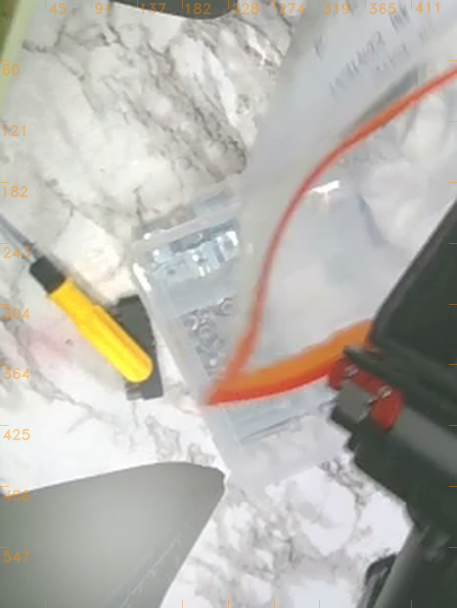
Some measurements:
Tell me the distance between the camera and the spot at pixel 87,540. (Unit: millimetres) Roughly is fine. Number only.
109
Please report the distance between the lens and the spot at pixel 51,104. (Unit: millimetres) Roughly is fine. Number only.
422
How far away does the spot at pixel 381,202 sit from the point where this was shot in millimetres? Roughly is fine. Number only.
483
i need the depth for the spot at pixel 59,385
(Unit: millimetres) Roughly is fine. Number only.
517
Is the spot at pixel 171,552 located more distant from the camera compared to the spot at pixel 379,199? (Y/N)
N
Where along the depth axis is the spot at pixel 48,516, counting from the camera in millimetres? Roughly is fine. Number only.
119
